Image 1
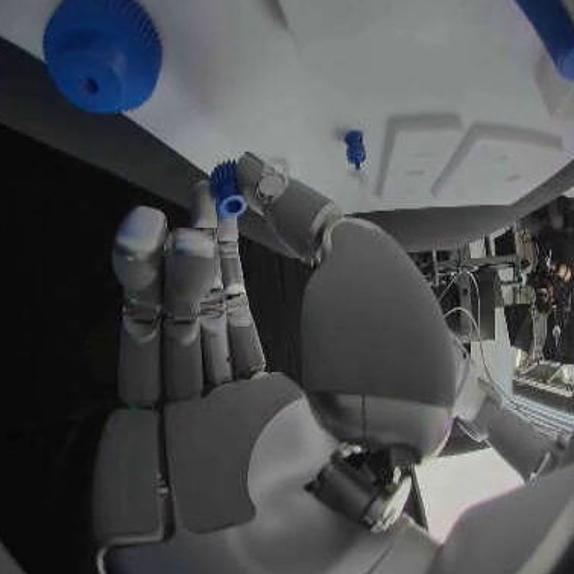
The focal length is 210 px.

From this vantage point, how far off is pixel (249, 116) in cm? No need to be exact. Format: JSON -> {"estimate_cm": 11}
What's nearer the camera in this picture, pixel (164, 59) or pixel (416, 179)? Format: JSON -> {"estimate": "pixel (164, 59)"}
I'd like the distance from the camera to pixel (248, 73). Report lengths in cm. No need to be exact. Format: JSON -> {"estimate_cm": 8}
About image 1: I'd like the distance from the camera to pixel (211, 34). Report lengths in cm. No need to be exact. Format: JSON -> {"estimate_cm": 6}
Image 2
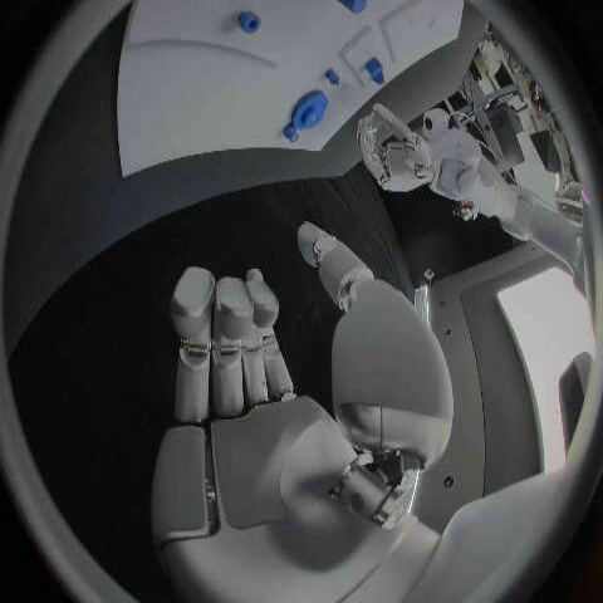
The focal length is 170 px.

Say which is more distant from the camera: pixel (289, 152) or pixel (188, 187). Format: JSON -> {"estimate": "pixel (289, 152)"}
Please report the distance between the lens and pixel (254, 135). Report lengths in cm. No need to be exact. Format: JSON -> {"estimate_cm": 19}
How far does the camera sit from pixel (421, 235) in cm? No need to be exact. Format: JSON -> {"estimate_cm": 249}
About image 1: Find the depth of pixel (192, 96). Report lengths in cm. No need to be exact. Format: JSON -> {"estimate_cm": 9}
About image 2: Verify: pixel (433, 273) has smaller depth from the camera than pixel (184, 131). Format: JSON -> {"estimate": false}
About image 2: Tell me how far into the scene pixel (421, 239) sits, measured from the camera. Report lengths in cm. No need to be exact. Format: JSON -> {"estimate_cm": 253}
